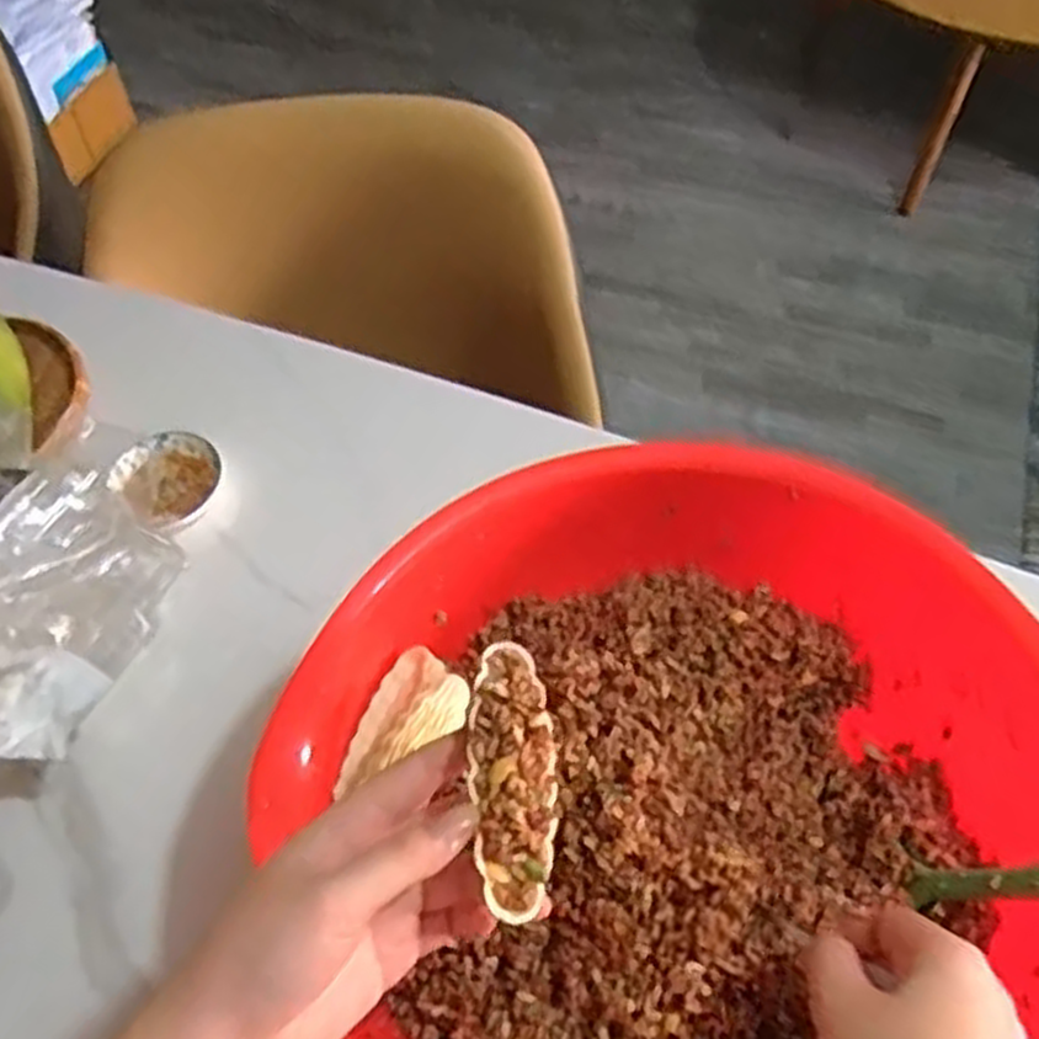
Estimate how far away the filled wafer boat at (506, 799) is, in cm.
37.4
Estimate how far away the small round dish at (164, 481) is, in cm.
76.7
